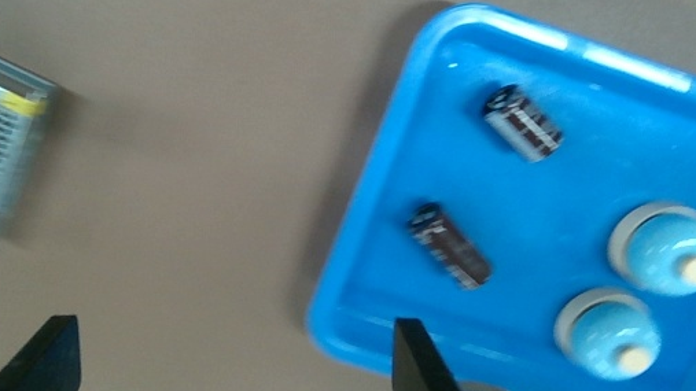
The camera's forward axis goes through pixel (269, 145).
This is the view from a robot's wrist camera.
**Question:** If the camera's axes are x right, y down, z forward, what are the coordinates of the dark cylindrical capacitor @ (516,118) relative to the camera, in centimetres?
**Answer:** (15.7, -1.7, 33.6)

